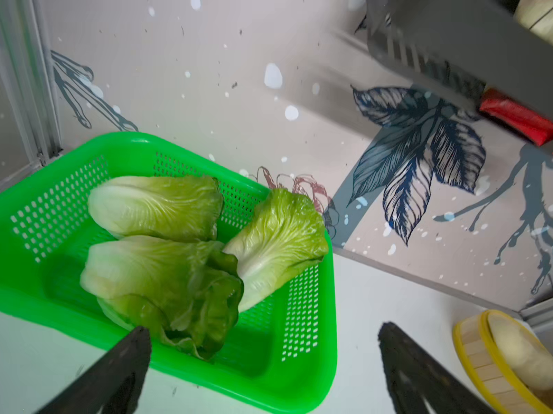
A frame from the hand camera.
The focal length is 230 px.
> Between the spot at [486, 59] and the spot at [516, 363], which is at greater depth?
That's the spot at [516, 363].
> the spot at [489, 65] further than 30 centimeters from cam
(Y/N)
N
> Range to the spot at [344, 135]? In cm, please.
41.5 centimeters or so.
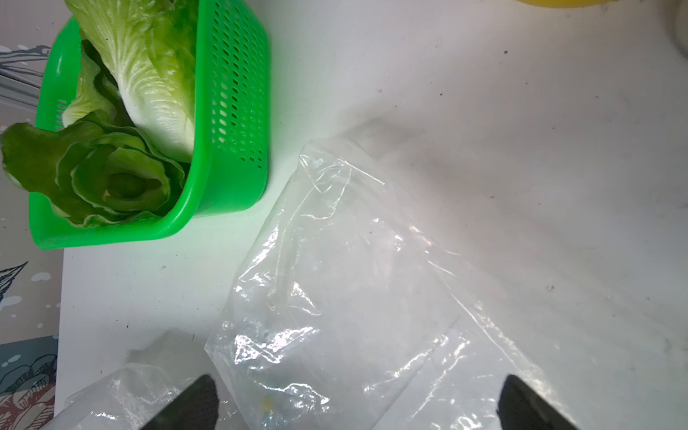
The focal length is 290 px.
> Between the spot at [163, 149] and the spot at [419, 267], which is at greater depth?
That's the spot at [163, 149].
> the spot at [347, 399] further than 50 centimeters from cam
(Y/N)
N
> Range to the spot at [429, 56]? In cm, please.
22.8 centimeters or so.
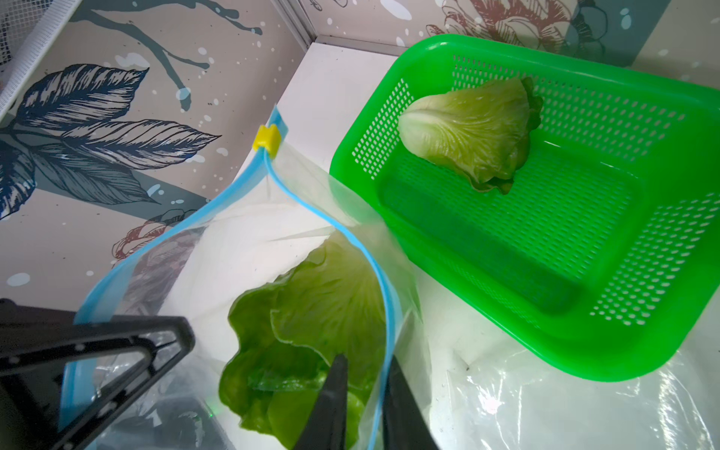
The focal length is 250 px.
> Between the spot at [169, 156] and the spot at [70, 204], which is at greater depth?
That's the spot at [169, 156].
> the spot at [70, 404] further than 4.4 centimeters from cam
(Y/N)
Y
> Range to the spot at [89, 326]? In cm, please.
10.0 centimeters or so.
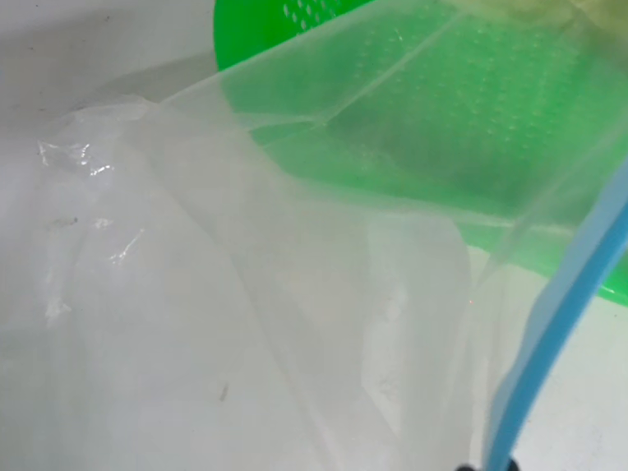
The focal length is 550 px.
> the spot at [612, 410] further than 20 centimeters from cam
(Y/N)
Y
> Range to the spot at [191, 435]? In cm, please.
29.7 centimeters or so.
